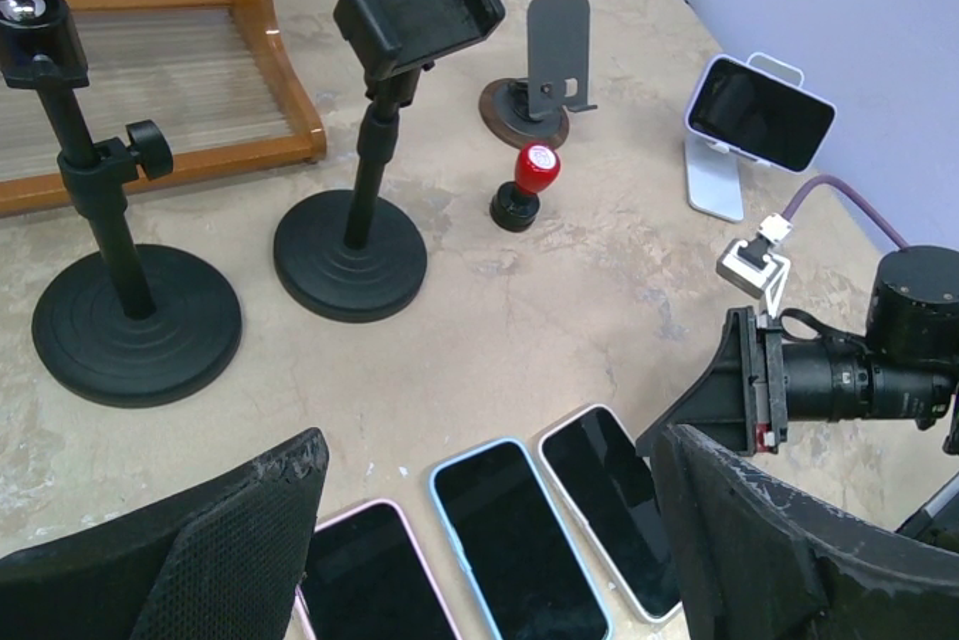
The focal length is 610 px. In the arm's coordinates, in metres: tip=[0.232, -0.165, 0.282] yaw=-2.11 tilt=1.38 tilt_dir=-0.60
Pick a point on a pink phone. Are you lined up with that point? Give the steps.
Pink phone: pixel (378, 586)
Where the gripper would land if lowered straight down: (370, 592)
Error right in the image ~ 0.004 m
Error up in the image ~ 0.003 m
Image right, in the arm's axes = (cos(yaw), sin(yaw)) = (cos(-2.11), sin(-2.11)) = (-0.513, -0.858)
Image up, in the arm's axes = (-sin(yaw), cos(yaw)) = (0.858, -0.513)
Move = error right * image right + error up * image up = 0.004 * (-0.513, -0.858) + 0.003 * (0.858, -0.513) = (0.001, -0.005) m
Goal = tip + move = (0.232, -0.165) + (0.001, -0.005) = (0.233, -0.170) m
Length of the move = sqrt(0.001**2 + (-0.005)**2) = 0.005 m
Lined up (within 0.02 m)? 0.005 < 0.02, so yes
